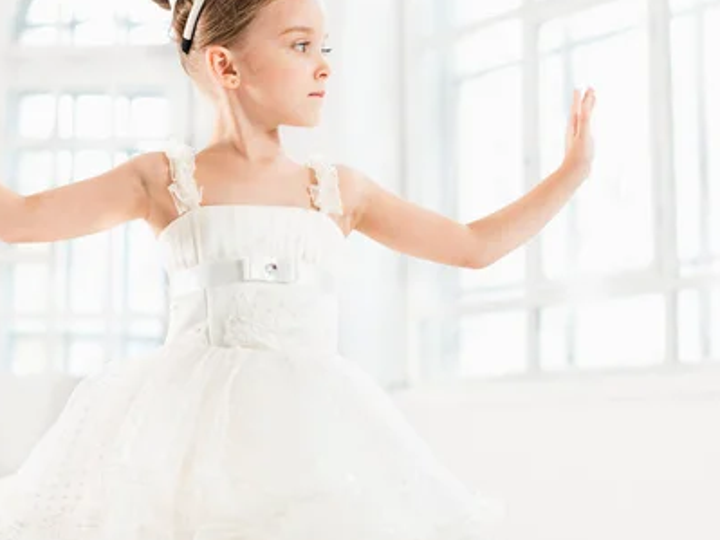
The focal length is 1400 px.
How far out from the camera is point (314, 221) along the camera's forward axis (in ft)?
5.99

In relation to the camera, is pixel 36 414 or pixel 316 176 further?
pixel 36 414

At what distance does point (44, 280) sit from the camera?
4.08 meters

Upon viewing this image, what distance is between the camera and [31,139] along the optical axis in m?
4.07

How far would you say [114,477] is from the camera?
5.18 ft

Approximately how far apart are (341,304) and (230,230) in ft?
5.99

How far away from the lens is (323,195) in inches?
73.3

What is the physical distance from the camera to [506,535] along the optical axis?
10.2ft

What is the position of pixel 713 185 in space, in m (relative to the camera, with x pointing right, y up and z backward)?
(0.71, 0.17, -2.81)

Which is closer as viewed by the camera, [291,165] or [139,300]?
[291,165]

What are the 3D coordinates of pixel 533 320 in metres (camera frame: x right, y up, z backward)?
(0.41, -0.12, -3.29)

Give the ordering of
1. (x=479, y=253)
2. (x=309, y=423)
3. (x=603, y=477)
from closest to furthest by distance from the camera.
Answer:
(x=309, y=423), (x=479, y=253), (x=603, y=477)

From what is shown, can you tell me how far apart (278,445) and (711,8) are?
164cm

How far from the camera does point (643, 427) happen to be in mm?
2701

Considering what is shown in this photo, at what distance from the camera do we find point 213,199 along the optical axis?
1808 mm

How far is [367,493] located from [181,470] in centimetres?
21

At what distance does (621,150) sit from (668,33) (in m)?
0.29

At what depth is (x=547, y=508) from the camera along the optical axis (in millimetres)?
2982

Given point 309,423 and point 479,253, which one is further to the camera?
point 479,253

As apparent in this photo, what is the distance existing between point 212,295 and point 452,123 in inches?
78.3

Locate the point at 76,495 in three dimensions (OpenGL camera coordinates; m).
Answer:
(-0.33, -0.26, -1.63)

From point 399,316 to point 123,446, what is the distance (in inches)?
81.0

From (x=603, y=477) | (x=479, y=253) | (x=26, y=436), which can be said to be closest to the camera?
(x=479, y=253)
